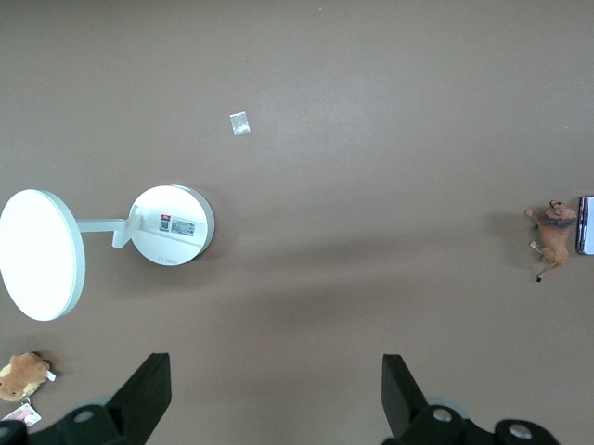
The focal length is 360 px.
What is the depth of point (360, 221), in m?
0.537
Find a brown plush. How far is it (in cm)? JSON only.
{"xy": [23, 373], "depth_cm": 56.8}
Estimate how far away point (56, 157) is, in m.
0.543
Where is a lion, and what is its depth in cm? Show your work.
Location: (552, 238)
Edge pixels: (529, 243), (568, 237)
Apparent size = sqrt((568 - 529)^2 + (243 - 237)^2) = 39 px
Actual size: about 5.6 cm
Distance from the camera = focal length * actual size / apparent size = 360 * 5.6 / 39 = 51.7 cm
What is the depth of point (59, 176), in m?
0.547
